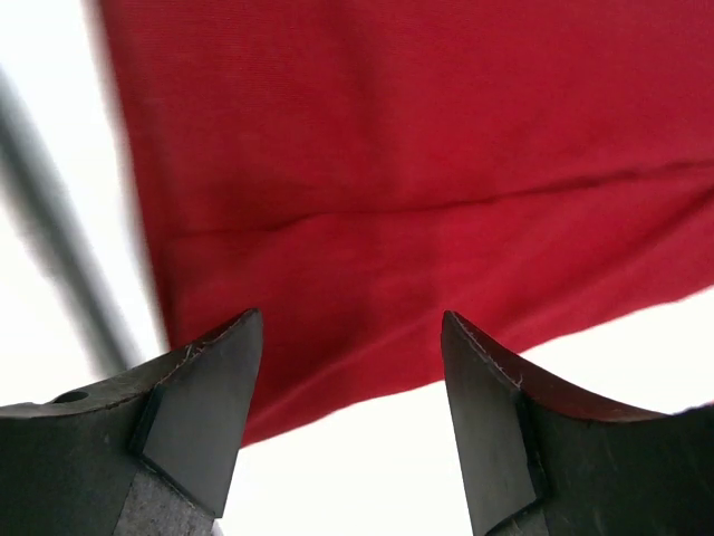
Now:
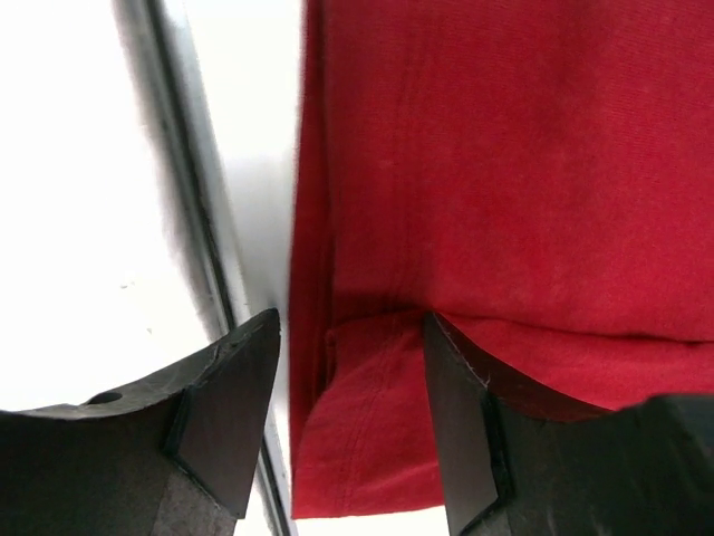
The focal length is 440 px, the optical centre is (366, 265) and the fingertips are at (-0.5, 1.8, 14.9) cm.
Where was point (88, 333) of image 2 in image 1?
out of view
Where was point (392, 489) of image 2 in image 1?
[283, 407]
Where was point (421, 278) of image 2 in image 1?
[239, 182]
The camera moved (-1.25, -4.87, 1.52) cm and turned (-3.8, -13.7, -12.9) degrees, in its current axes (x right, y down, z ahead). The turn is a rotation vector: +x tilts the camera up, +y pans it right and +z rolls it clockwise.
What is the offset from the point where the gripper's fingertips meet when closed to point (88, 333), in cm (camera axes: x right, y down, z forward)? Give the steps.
In image 1: out of view, so can't triangulate
Depth ≈ 13.8 cm
Right of the camera = (x - centre x) * depth / focal length = (88 - 366) * 13.8 / 440 = -8.7 cm
Down from the camera = (y - centre y) * depth / focal length = (333 - 265) * 13.8 / 440 = 2.1 cm
Offset = (right, down, depth) - fingertips = (-8.7, 2.1, 13.8) - (-0.5, 1.8, 14.9) = (-8.2, 0.3, -1.1) cm
Between the fingers? no
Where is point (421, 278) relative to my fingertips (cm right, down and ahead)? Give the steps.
In image 1: (239, 182)
Lens distortion: small
Corrected for the turn = (239, 182) rotated by (3.8, 13.7, 12.9) degrees = (370, 141)
Shift in y = 141 - 278 = -137 px
Pixels from centre = 141 - 265 = -124 px
Depth = (focal length * move down - pixels from centre * move ahead) / shift = (440 * (-4.87) - (-124) * 1.52) / (-137) = (-2142.8 - (-188.48)) / (-137) = -1954.32 / (-137) = 14.3 cm
Right of the camera = (x - centre x) * depth / focal length = (421 - 366) * 14.3 / 440 = 1.8 cm
Down from the camera = (y - centre y) * depth / focal length = (278 - 265) * 14.3 / 440 = 0.4 cm
Offset = (right, down, depth) - fingertips = (1.8, 0.4, 14.3) - (-0.5, 1.8, 14.9) = (2.3, -1.4, -0.6) cm
Between the fingers? maybe
